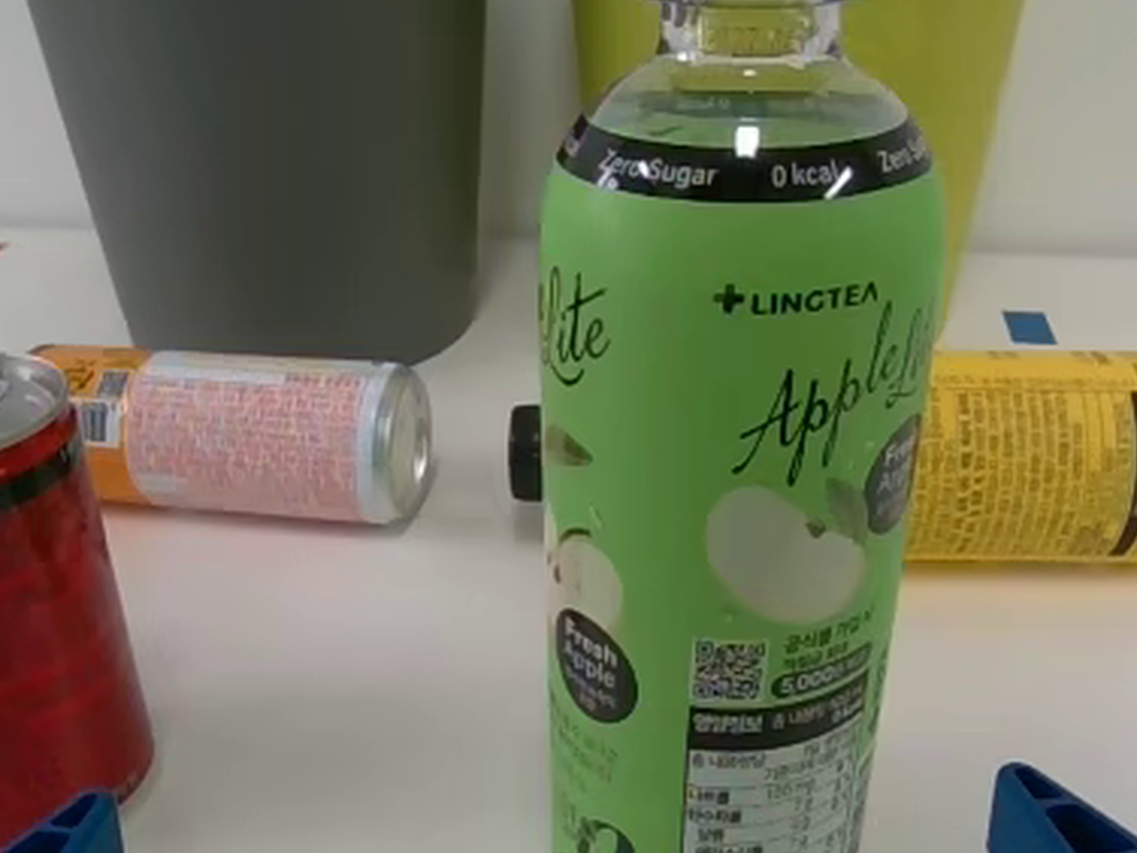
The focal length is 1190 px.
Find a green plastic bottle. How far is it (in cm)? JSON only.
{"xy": [742, 294], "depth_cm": 15.9}
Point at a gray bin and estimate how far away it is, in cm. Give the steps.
Position in the image: (261, 46)
Endpoints: (46, 55), (482, 55)
Size in pixels = 482 - 46 = 436 px
True size: about 16.4 cm
Distance = focal length * true size / size in pixels = 1190 * 16.4 / 436 = 44.8 cm
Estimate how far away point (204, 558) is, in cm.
38.0
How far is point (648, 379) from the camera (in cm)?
16.9
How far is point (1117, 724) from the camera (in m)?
0.306
